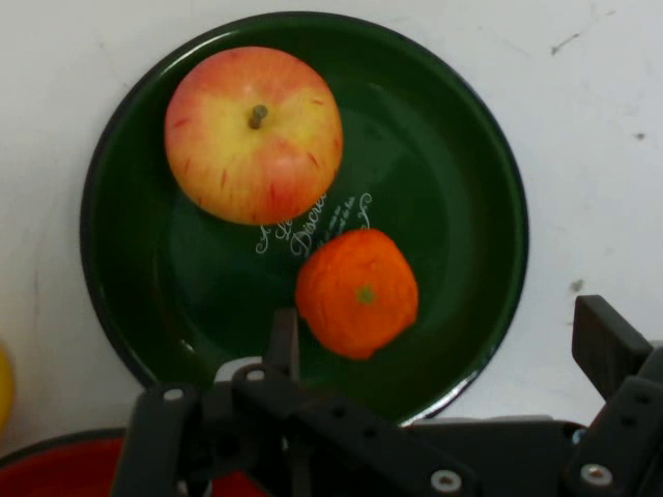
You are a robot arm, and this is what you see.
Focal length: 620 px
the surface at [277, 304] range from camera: 33 centimetres
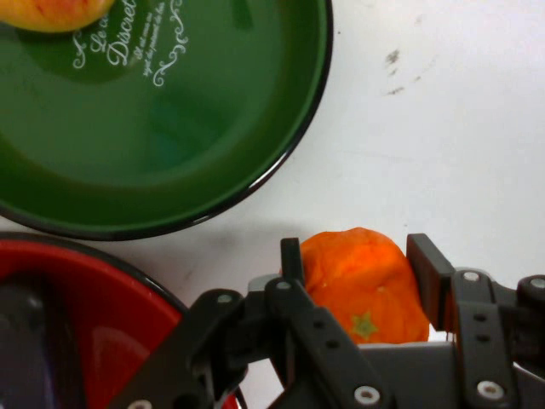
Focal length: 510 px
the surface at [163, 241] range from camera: 28 centimetres
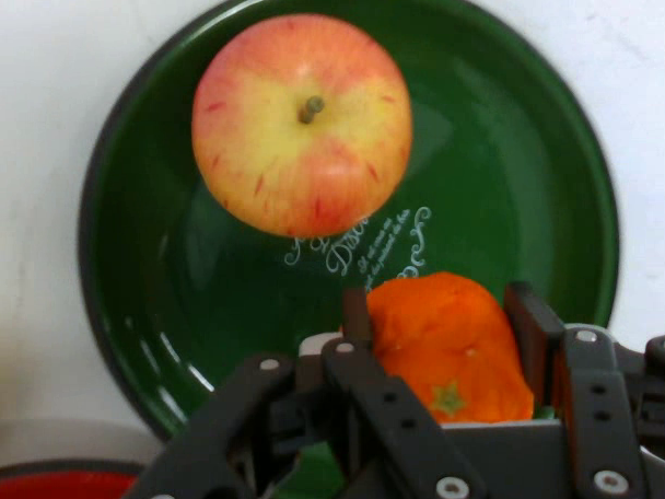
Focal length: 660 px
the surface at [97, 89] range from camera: 30 centimetres
